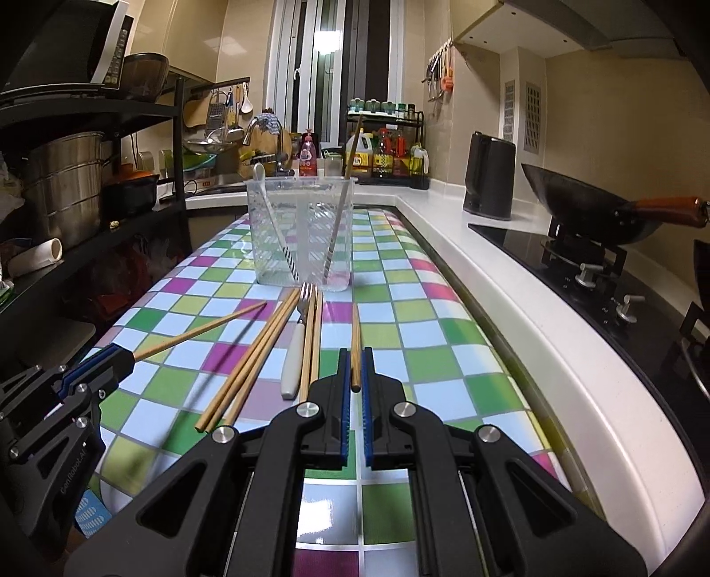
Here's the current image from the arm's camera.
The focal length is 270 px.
Now determine: the spoon at (270, 213) or the surface at (211, 471), which is farther from the camera?
The spoon at (270, 213)
Measure how much further back the surface at (336, 158) is relative to the white handle at (294, 350). (Unit: cm)
About 106.0 centimetres
Looking at this photo, what's the depth of the surface at (254, 97), in cm?
About 116.2 centimetres
